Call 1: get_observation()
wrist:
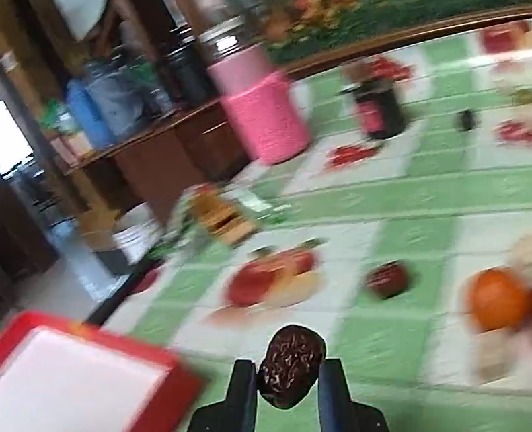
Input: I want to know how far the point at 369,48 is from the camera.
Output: 45.3 in
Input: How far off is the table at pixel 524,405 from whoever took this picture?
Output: 5.4 in
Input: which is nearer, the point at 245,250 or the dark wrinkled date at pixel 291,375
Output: the dark wrinkled date at pixel 291,375
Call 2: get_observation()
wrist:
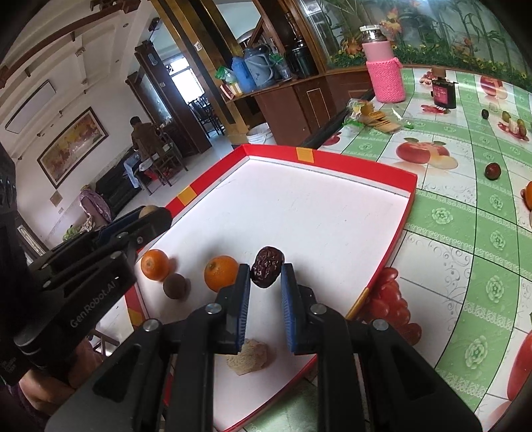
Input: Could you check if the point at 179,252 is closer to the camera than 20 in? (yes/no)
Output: yes
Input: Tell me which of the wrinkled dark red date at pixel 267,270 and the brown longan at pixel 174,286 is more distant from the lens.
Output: the brown longan
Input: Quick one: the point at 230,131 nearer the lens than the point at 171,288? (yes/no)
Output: no
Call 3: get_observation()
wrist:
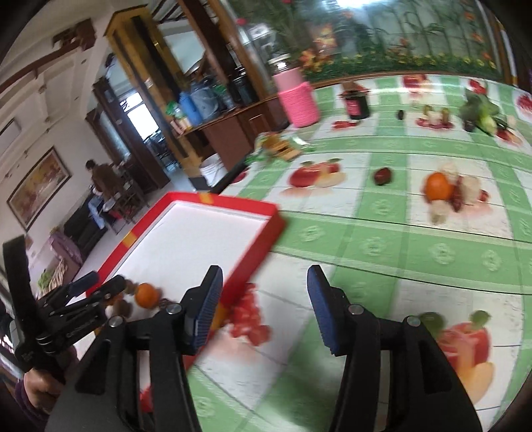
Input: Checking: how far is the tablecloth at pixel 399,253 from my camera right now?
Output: 5.7 in
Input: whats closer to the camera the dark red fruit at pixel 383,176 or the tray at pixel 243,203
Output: the dark red fruit
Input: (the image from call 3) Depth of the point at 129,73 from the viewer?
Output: 56.8 in
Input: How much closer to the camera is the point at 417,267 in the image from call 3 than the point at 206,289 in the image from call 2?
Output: 1.8 in
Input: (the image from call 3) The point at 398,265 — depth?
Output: 5.4 in
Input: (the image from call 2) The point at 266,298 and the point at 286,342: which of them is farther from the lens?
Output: the point at 266,298
